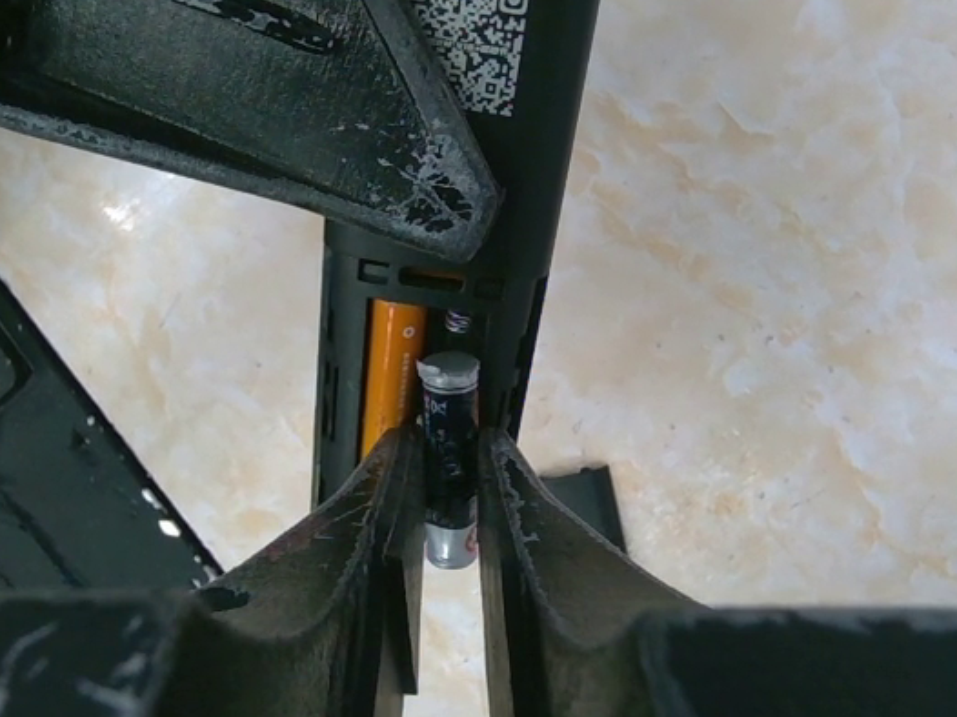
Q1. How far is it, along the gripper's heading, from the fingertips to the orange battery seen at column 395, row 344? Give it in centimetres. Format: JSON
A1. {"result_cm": 0.5}

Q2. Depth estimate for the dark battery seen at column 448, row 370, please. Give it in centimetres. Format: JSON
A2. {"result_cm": 13.4}

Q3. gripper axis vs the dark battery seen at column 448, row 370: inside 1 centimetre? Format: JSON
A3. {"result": false}

